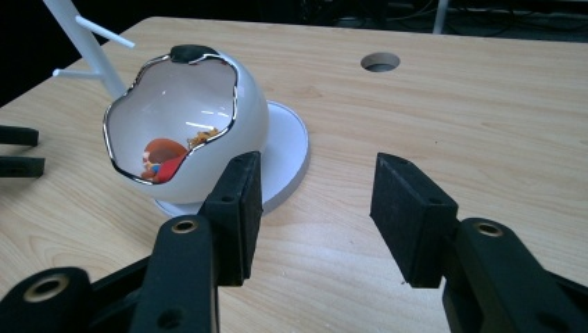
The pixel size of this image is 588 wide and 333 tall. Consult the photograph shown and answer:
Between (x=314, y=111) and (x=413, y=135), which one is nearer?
(x=413, y=135)

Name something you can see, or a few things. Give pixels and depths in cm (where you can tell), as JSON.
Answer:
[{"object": "red toy", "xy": [162, 158]}, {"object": "egg-shaped white bowl", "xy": [187, 139], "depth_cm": 29.6}]

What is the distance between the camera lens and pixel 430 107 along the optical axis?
1.048 feet

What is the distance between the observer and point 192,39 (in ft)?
1.771

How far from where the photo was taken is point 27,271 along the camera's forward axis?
266 millimetres

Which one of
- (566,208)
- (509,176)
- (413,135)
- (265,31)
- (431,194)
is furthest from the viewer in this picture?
(265,31)

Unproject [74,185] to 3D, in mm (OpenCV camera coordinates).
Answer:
(-244, 21, 333)

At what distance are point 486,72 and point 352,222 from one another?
0.251 meters

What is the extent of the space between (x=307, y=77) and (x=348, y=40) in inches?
4.05

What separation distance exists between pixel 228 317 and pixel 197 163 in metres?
0.111

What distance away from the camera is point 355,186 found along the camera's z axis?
0.879 feet

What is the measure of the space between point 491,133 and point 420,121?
0.064 m

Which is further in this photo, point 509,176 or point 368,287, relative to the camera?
point 509,176

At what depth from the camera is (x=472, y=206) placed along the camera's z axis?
23.7 cm

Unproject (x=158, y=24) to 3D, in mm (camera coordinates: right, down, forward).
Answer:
(-278, -293, 618)

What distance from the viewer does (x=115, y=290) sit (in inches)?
2.51

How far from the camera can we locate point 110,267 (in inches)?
10.04

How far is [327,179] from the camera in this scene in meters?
0.279
